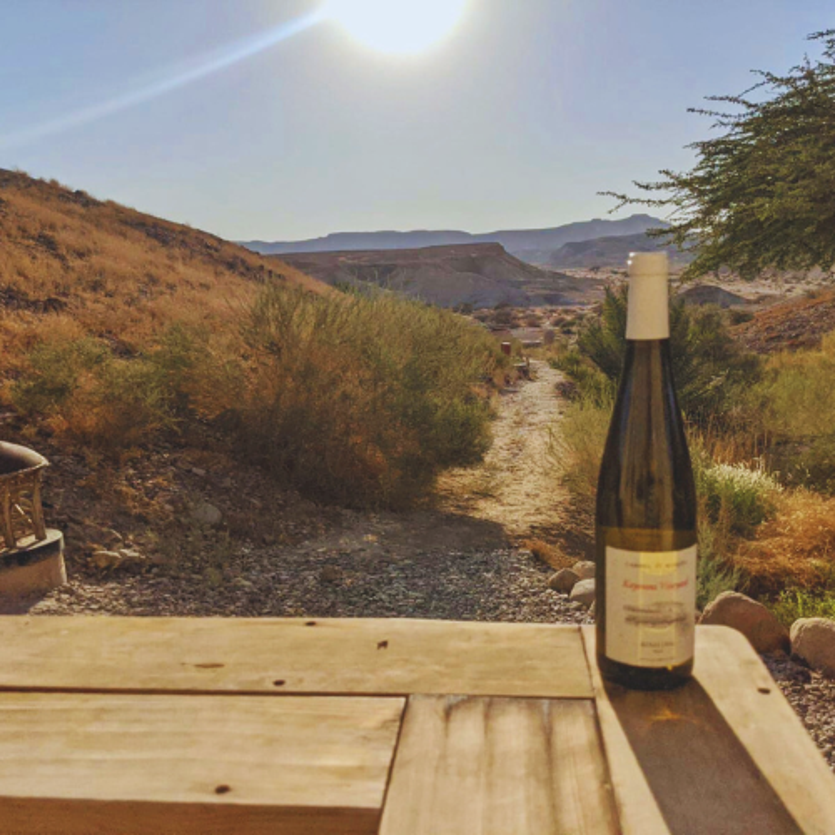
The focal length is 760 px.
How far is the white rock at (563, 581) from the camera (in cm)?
540.8
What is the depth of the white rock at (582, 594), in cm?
501.6
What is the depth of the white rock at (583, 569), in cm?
559.0
